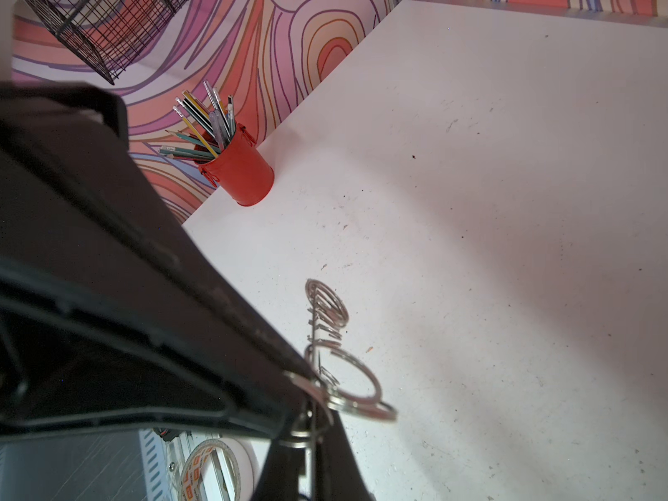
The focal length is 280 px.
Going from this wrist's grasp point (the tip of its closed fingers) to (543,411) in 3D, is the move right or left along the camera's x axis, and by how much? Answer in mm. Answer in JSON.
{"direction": "right", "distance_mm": 189}

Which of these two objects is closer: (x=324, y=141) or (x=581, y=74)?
(x=581, y=74)

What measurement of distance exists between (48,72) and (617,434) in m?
0.759

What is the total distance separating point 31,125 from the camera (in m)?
0.050

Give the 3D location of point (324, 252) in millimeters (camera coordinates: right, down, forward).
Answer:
(-17, 3, 410)

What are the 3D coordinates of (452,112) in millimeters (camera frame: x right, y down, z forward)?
(169, -189, 432)

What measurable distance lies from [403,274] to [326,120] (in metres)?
0.334

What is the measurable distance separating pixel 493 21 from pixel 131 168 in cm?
61.1

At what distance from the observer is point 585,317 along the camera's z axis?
280 millimetres

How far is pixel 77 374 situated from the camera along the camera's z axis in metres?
0.065

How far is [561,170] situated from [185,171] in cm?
61.3

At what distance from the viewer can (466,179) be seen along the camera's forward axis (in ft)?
1.244

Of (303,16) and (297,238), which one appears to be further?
(303,16)

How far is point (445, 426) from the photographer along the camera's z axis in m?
0.278

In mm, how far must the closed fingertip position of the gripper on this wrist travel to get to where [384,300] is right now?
266

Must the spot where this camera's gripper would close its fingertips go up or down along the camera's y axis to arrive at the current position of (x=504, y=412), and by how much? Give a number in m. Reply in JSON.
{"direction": "down", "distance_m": 0.085}

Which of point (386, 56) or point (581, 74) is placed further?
point (386, 56)

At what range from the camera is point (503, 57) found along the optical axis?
44.2 cm

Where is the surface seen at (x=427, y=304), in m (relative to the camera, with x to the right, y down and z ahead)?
(0.102, 0.057, 0.330)

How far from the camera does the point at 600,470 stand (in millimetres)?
238

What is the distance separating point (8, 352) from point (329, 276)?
0.344 meters

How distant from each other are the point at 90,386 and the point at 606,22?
0.611 meters

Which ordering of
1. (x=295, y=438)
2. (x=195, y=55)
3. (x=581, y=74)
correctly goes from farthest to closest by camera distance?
(x=195, y=55)
(x=581, y=74)
(x=295, y=438)

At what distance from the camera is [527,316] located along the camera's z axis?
29.5cm

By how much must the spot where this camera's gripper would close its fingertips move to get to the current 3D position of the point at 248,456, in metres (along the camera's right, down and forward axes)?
(-0.091, 0.180, 0.231)

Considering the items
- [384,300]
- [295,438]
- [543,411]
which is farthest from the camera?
[384,300]

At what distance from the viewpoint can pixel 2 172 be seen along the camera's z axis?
0.138 ft
